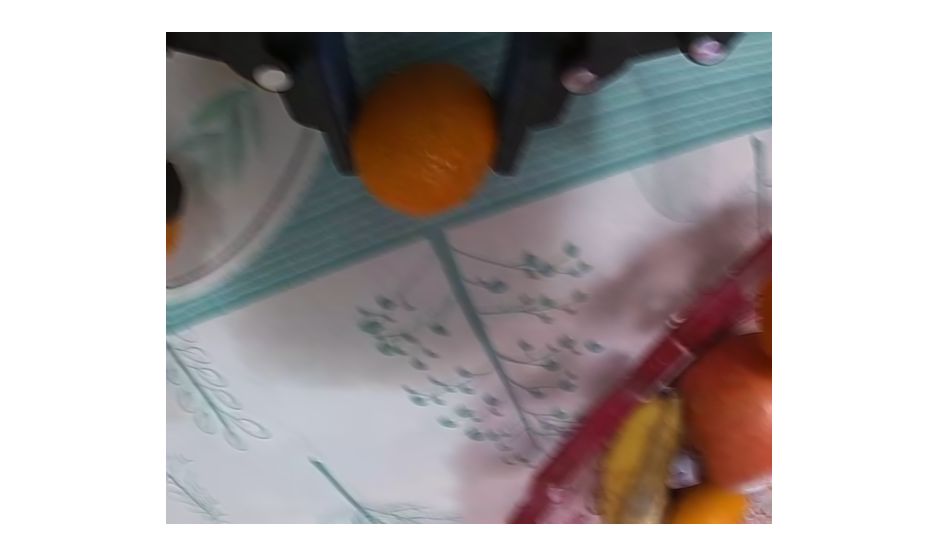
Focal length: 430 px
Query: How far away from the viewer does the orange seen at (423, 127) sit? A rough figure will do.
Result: Approx. 9cm.
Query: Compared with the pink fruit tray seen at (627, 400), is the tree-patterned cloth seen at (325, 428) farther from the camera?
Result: Yes.
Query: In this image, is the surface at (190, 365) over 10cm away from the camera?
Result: Yes.
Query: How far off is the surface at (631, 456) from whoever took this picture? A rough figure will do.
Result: Approx. 14cm.
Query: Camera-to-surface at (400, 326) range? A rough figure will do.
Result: Approx. 16cm.
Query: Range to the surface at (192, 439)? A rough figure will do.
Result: Approx. 18cm.
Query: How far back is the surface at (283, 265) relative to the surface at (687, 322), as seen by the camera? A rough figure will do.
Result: Approx. 6cm.
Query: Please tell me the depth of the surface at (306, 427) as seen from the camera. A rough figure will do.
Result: Approx. 18cm.
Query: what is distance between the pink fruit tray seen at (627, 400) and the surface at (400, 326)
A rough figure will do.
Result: Approx. 9cm.
